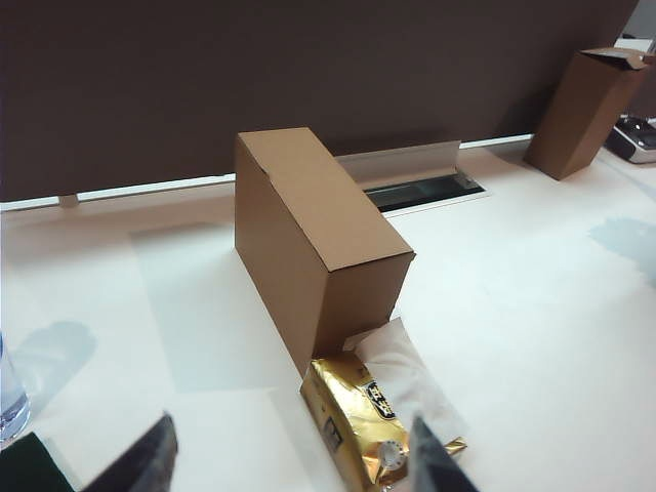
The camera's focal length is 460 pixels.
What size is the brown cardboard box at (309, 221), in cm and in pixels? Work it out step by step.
True size: about 25.2 cm
Endpoints: (263, 132), (365, 329)
Apparent size = sqrt((365 - 263)^2 + (329 - 132)^2) = 222 px
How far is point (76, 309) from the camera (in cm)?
51.7
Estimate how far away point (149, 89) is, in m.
0.581
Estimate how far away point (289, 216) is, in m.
0.438
